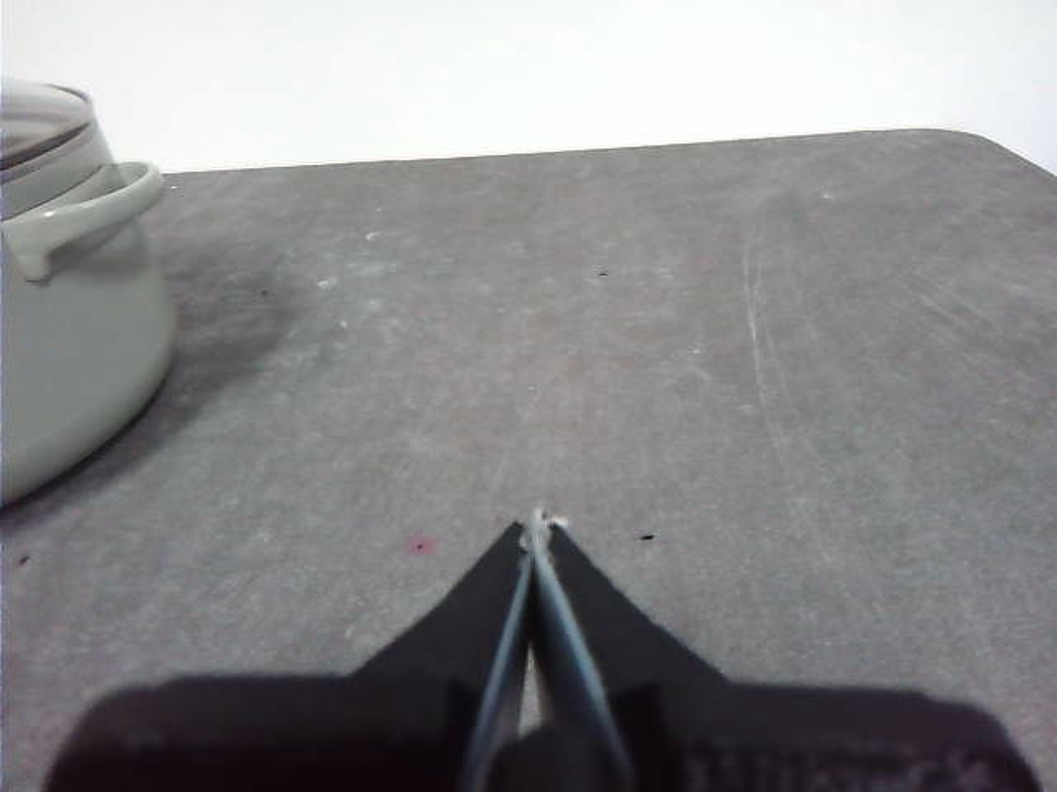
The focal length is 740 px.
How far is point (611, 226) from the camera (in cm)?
56.2
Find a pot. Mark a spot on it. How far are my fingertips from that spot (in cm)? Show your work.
Where the fingertips would meet: at (541, 537), depth ~ 13.4 cm
Pot: at (66, 314), depth ~ 30.7 cm
Forward = object depth - fingertip depth = 30.7 - 13.4 = 17.3 cm
Right of the fingertips ~ -19.5 cm
Down from the fingertips ~ -5.9 cm
Straight-line distance = sqrt(forward**2 + right**2 + down**2) = sqrt(17.3**2 + (-19.5)**2 + (-5.9)**2) = 26.7 cm
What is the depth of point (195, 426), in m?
0.372
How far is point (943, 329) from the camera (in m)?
0.411
